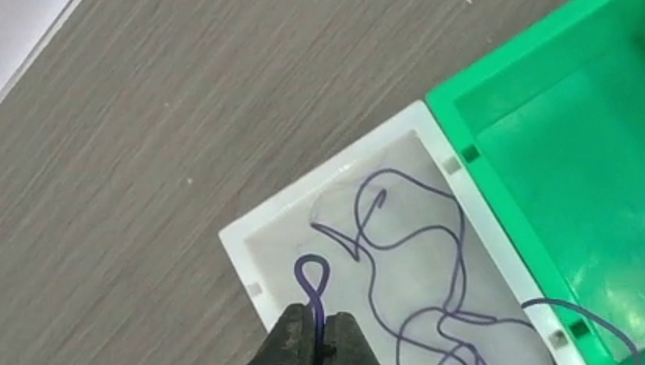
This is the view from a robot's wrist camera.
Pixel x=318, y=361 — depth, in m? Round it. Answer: 0.11 metres
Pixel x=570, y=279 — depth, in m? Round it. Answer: 0.35 metres
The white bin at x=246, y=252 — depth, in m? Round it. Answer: 0.33 metres
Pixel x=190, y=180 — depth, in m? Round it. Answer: 0.44 metres
